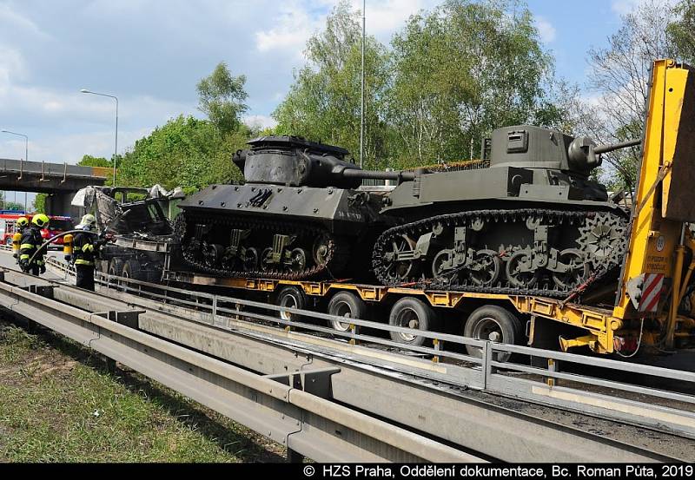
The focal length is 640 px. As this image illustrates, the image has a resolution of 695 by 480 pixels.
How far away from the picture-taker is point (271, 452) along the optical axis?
4.70m

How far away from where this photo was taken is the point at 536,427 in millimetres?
3021

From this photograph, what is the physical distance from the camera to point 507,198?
908 centimetres

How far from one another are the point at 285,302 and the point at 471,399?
8979 millimetres

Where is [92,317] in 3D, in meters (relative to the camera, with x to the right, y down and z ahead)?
(-2.37, 0.72, 5.91)

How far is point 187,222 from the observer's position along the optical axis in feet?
45.5

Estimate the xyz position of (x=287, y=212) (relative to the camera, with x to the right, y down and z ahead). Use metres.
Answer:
(-1.11, -0.52, 11.82)

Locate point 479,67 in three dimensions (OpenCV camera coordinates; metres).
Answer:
(6.99, -9.12, 33.50)

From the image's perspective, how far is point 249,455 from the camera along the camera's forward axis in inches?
180

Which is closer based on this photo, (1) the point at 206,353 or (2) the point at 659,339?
(1) the point at 206,353

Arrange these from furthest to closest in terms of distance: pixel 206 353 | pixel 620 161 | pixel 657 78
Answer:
pixel 620 161 → pixel 657 78 → pixel 206 353

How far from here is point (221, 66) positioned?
59312 millimetres

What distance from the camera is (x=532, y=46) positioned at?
3409 cm

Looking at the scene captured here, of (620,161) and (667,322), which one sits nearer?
(667,322)

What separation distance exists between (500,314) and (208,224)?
7188mm

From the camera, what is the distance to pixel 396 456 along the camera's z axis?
9.77 ft

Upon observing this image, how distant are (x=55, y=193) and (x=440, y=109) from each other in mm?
39319

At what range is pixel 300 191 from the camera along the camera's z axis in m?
12.1

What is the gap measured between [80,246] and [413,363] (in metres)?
6.79

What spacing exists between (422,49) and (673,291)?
29.2 metres

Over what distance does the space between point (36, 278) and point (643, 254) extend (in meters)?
7.96

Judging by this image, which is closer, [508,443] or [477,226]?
[508,443]

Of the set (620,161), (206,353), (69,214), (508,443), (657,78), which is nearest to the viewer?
(508,443)
